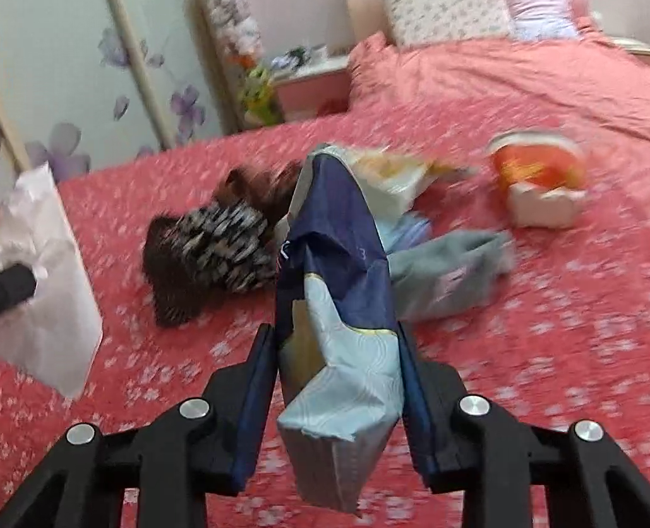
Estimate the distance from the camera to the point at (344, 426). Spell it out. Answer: Eight centimetres.
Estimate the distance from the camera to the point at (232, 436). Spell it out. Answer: Seven centimetres.
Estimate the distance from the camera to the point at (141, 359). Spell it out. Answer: Twenty-five centimetres.
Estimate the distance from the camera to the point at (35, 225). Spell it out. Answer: Sixteen centimetres.
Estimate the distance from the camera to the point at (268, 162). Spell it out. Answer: Forty-three centimetres.
